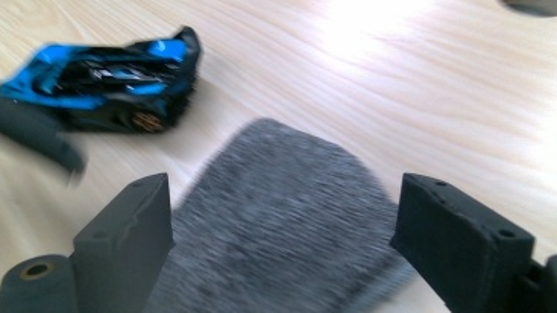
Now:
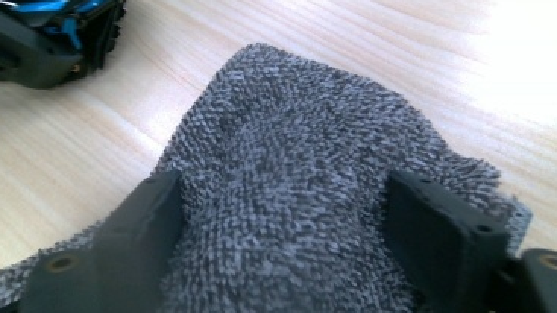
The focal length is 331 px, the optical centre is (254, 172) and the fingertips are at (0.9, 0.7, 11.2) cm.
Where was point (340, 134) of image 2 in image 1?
[305, 177]
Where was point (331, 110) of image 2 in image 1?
[304, 163]
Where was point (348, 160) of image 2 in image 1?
[308, 191]
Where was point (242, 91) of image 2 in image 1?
[247, 149]
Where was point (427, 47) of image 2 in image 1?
[399, 124]
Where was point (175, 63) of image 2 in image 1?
[214, 128]
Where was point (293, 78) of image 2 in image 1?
[283, 142]
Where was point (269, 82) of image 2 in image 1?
[266, 144]
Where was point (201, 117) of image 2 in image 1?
[219, 164]
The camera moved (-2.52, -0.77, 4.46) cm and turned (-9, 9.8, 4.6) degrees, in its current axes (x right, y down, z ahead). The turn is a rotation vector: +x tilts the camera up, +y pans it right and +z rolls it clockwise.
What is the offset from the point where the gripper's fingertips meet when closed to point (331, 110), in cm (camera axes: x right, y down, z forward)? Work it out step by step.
Same point in image 1: (304, 163)
Lens distortion: small
Without the rotation = (304, 163) rotated by (9, -9.8, -4.6) degrees = (244, 109)
Disparity in x = 244 - 331 = -87 px
Pixels from centre = 244 - 254 = -10 px
Depth = (focal length * move right - pixels from centre * move ahead) / disparity = (331 * (-2.52) - (-10) * 4.46) / (-87) = (-834.12 - (-44.6)) / (-87) = -789.52 / (-87) = 9.1 cm
Right of the camera = (x - centre x) * depth / focal length = (331 - 254) * 9.1 / 331 = 2.1 cm
Down from the camera = (y - centre y) * depth / focal length = (110 - 172) * 9.1 / 331 = -1.7 cm
From the fingertips = (right, down, depth) - fingertips = (2.1, -1.7, 9.1) - (0.9, 0.7, 11.2) = (1.2, -2.4, -2.1) cm
Would the fingertips close on that exact spot? no
